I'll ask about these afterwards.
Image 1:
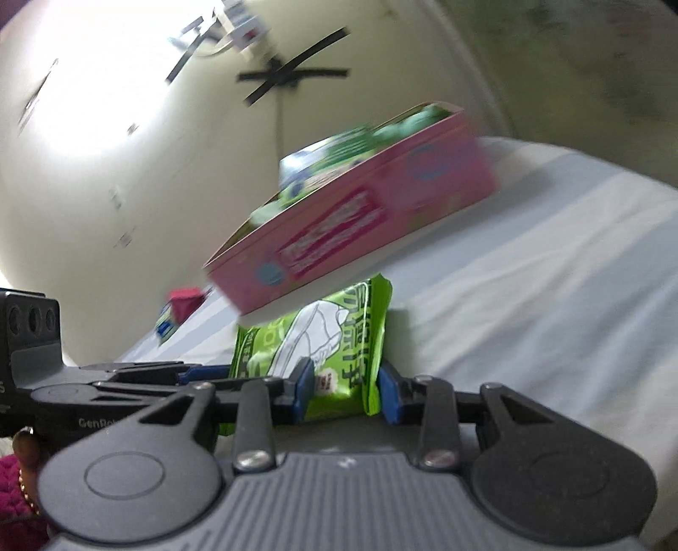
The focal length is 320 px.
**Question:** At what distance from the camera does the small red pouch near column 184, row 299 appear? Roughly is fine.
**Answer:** 541 millimeters.

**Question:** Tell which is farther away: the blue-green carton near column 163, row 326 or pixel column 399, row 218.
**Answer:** The blue-green carton near column 163, row 326.

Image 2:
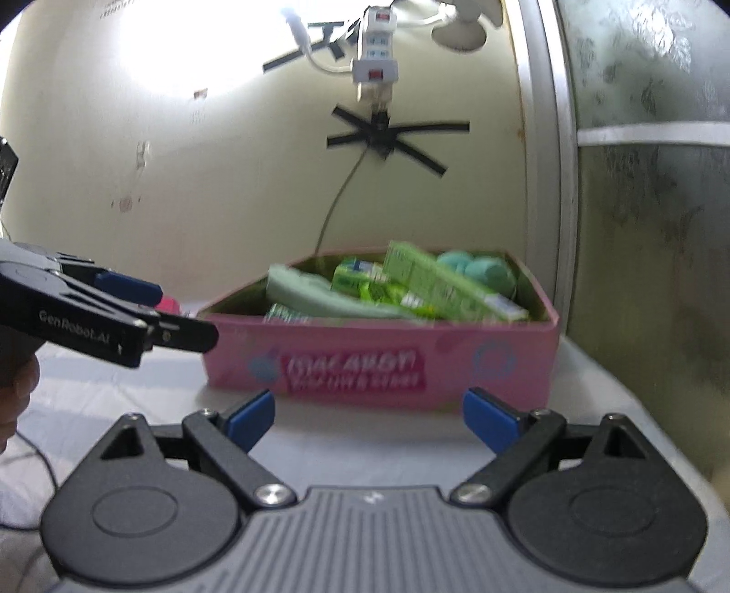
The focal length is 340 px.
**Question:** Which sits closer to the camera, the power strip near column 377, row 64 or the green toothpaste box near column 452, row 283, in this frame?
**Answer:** The green toothpaste box.

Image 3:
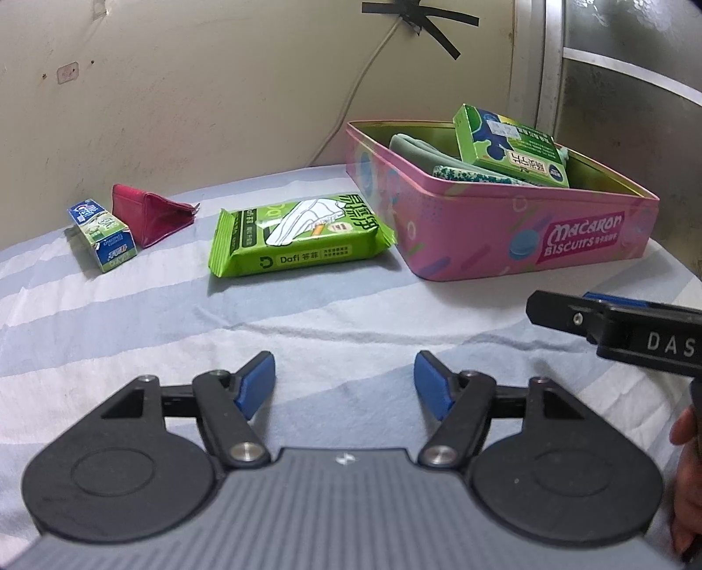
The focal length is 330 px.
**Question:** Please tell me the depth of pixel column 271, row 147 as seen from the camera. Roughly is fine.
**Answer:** 438 millimeters.

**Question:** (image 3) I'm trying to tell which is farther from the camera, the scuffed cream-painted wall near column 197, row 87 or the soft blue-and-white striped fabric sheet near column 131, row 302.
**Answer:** The scuffed cream-painted wall.

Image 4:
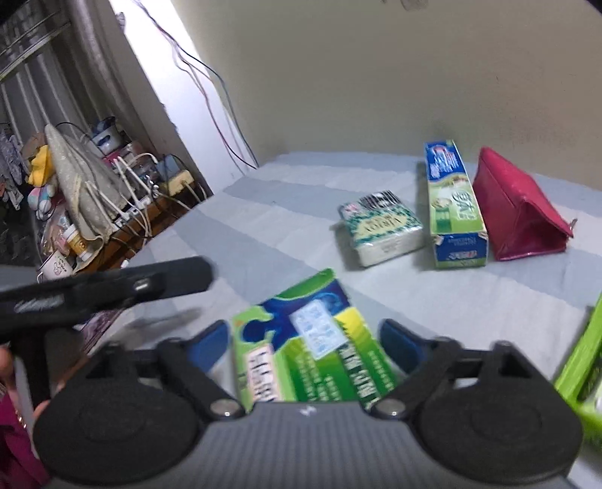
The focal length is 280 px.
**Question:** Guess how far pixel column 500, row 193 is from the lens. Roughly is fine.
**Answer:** 152 millimeters.

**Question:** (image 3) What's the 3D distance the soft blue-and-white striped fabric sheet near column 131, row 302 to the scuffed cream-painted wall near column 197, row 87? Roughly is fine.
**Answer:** 304 millimeters.

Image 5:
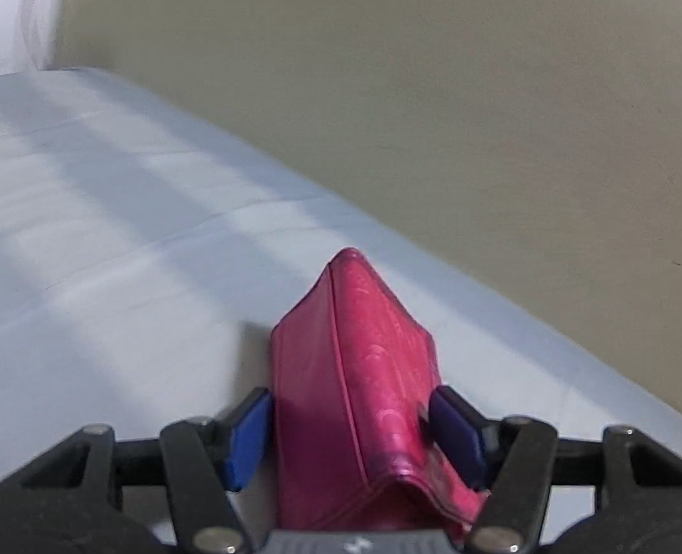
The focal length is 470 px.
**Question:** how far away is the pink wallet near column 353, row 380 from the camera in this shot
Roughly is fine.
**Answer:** 117 millimeters.

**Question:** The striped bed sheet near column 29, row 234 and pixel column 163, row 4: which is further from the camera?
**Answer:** Pixel column 163, row 4.

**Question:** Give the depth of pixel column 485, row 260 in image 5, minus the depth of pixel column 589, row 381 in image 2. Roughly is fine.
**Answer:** 82 millimeters.

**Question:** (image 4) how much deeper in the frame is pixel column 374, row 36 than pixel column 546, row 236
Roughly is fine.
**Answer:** 108 millimeters.

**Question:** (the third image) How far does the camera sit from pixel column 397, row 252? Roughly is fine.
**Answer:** 260 millimeters.

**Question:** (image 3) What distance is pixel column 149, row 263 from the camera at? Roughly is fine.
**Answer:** 256 millimeters.

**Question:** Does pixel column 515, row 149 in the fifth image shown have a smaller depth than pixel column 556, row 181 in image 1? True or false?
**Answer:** False.

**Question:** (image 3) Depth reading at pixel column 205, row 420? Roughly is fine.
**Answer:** 75 millimeters.

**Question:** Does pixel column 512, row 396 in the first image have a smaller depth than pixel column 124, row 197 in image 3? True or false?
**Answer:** True.

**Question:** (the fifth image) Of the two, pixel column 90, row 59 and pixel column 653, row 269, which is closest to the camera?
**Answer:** Pixel column 653, row 269.

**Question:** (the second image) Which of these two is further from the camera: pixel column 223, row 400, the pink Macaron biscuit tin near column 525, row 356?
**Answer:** Pixel column 223, row 400.

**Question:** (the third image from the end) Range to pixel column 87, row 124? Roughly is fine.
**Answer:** 297 millimeters.

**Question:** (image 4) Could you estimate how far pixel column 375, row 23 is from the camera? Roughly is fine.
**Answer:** 234 millimeters.

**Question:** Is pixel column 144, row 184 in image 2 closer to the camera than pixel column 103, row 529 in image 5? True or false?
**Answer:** False.

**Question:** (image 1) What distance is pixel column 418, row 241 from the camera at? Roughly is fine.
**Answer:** 241 millimeters.

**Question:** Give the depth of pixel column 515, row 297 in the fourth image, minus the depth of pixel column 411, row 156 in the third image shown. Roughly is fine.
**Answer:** -155 millimeters.

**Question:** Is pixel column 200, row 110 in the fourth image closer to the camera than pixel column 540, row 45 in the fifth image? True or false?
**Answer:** False.

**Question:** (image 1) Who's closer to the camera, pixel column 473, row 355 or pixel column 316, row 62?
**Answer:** Pixel column 473, row 355.

